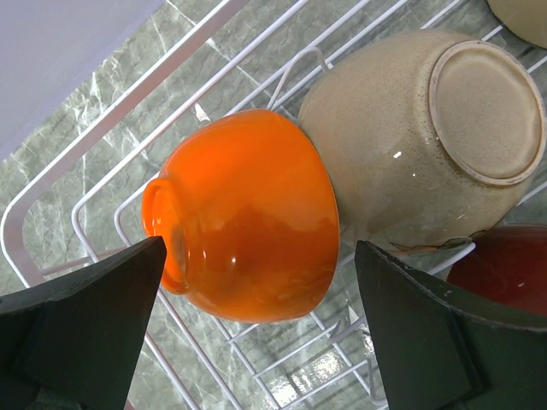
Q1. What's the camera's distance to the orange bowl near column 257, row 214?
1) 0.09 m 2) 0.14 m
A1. 2

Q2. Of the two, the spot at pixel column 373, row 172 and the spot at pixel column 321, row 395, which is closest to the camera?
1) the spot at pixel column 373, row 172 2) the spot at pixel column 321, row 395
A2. 1

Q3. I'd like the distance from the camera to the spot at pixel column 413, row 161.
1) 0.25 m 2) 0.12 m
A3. 2

